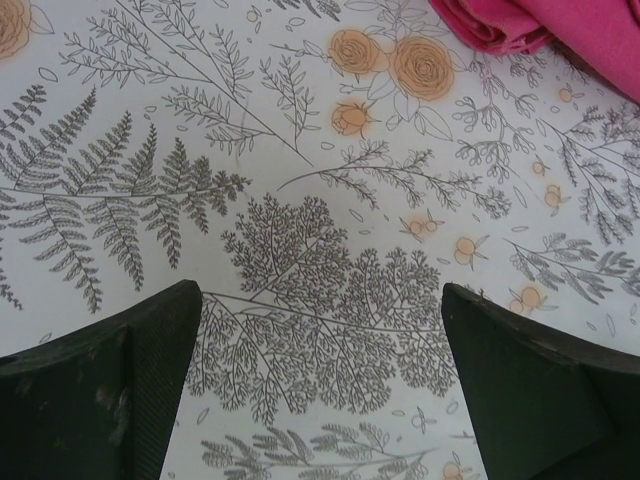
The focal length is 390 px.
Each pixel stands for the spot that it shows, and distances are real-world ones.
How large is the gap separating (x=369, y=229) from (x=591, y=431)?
0.466ft

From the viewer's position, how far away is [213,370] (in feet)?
0.577

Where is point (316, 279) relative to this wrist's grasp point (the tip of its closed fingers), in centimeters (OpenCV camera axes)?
(-0.1, 0.0, 4.3)

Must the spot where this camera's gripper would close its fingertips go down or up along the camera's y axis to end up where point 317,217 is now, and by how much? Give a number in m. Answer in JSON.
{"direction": "up", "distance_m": 0.030}

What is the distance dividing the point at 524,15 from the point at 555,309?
0.160 meters

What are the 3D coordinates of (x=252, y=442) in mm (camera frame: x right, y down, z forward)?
(-29, 91, 175)

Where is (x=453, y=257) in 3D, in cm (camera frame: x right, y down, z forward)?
(7.4, 0.9, 21.0)

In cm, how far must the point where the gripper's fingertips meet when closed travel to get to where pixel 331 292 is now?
4.4

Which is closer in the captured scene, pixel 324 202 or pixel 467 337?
pixel 467 337

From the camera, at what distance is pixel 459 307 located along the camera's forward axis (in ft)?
0.421

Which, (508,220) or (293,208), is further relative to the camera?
(508,220)

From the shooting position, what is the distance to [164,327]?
115 mm

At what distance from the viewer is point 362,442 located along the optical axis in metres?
0.186

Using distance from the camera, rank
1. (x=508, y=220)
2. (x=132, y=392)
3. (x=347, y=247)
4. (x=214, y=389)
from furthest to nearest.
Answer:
(x=508, y=220) → (x=347, y=247) → (x=214, y=389) → (x=132, y=392)

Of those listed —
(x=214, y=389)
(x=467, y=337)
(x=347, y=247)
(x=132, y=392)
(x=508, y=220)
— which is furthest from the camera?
(x=508, y=220)

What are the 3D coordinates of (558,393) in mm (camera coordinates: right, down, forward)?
(47, 30, 76)

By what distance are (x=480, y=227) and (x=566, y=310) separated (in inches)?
2.75

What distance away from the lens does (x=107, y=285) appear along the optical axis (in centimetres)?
17.1

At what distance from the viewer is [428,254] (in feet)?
0.678

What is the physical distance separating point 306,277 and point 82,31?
0.159 m

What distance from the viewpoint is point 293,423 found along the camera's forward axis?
0.180m

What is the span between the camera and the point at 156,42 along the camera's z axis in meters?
0.191

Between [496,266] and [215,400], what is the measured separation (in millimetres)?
160

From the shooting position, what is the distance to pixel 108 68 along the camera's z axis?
184mm

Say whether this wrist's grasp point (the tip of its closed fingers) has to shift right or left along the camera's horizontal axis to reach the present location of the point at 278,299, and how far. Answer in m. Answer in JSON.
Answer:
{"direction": "left", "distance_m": 0.019}

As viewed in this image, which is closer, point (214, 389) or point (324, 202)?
point (214, 389)

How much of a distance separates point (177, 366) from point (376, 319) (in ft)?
0.337
